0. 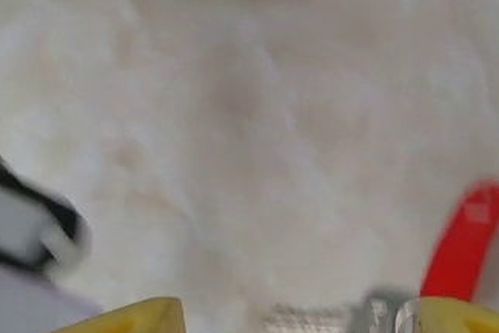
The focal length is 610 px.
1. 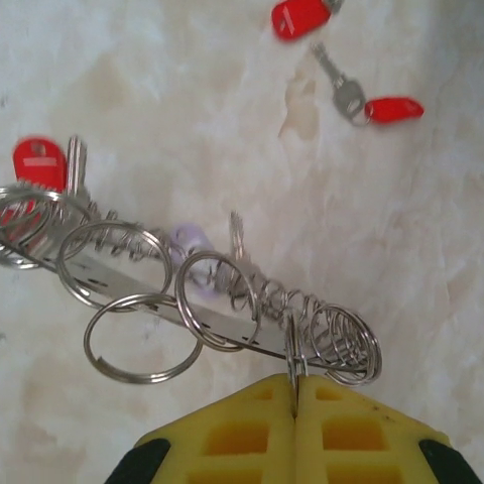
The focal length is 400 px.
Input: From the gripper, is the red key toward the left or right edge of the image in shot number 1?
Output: Left.
